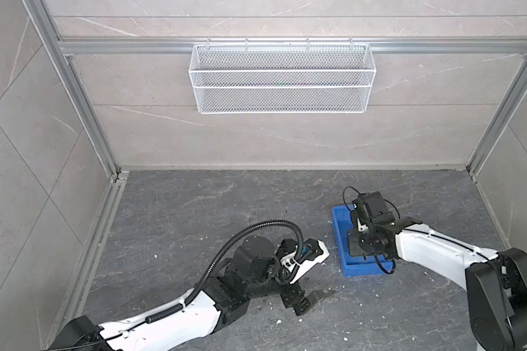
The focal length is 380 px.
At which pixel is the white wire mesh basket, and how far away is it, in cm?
(307, 83), 90.1 cm
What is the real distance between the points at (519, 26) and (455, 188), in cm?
47.3
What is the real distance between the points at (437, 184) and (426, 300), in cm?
42.0
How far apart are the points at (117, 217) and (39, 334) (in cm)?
35.8
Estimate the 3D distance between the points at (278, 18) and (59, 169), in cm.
67.9
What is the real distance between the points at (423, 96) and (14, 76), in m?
1.014
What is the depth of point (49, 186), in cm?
93.7
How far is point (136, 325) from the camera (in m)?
0.492
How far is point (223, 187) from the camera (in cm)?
119.2
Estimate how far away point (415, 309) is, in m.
0.931
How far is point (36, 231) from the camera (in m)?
0.877
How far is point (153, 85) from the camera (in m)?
1.038
